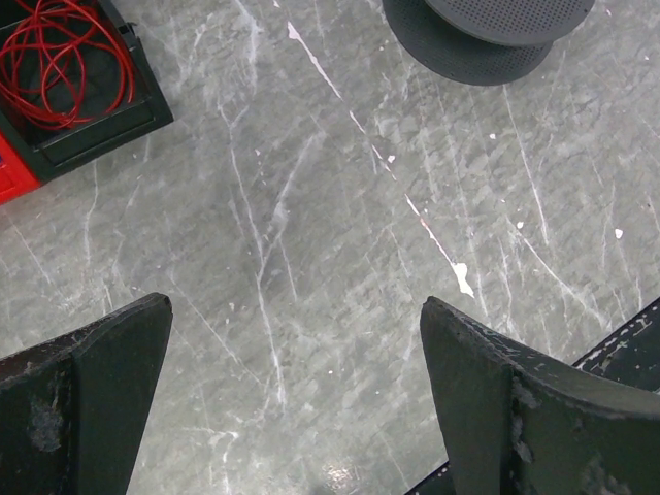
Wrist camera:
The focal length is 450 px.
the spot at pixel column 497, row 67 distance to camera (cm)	47.0
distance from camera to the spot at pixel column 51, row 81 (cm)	38.8
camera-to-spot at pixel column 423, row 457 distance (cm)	38.2
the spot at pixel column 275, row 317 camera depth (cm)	38.7
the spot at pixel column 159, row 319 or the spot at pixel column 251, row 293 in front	spot at pixel column 159, row 319
